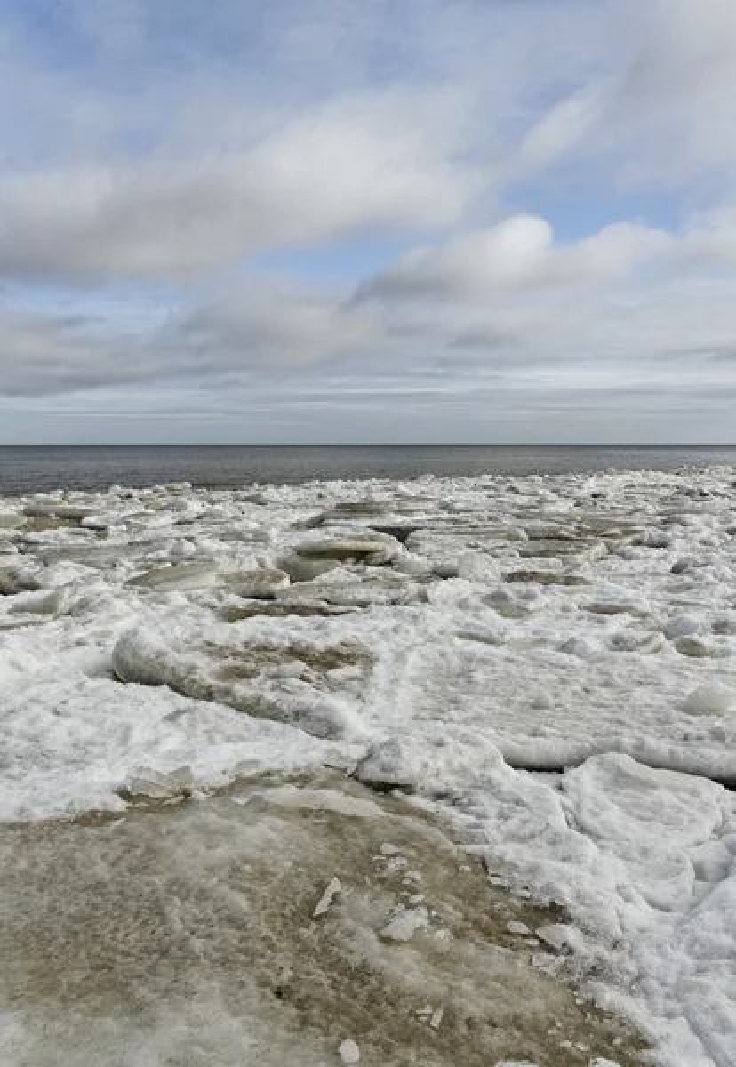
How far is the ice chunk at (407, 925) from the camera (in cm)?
230.1
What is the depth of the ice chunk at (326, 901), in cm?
243.8
